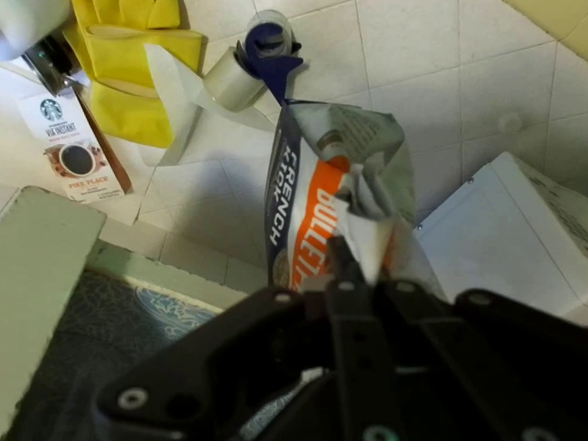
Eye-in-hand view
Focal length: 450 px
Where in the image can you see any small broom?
I can't spot any small broom.

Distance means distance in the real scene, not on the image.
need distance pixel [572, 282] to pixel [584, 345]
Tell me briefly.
Close to 15.8 inches.

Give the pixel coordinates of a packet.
[313, 215]

